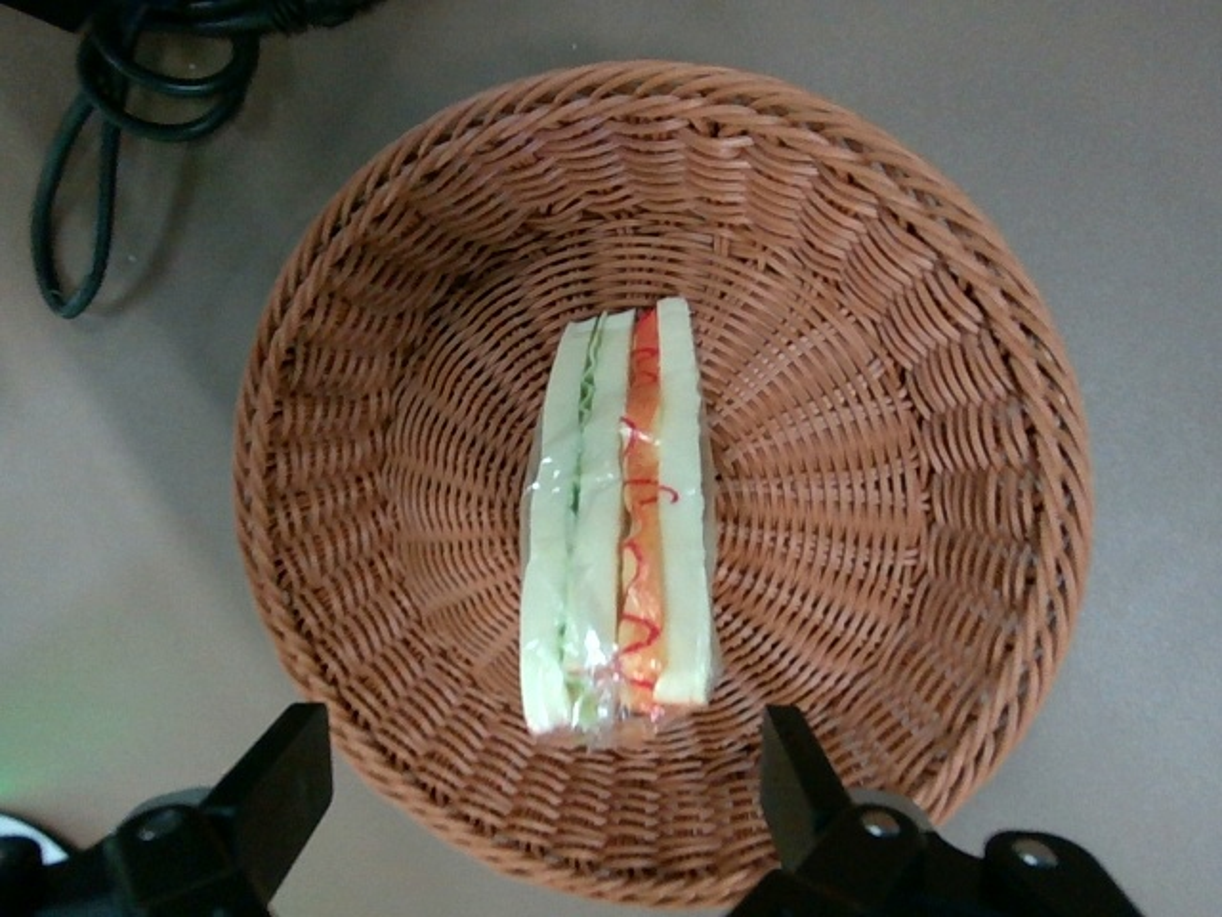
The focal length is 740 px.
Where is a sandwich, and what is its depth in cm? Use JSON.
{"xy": [617, 537], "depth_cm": 20.3}
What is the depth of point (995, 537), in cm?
24.1
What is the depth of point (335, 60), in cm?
30.4
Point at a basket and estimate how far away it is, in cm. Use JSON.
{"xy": [919, 289], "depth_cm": 23.0}
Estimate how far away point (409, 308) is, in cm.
28.8
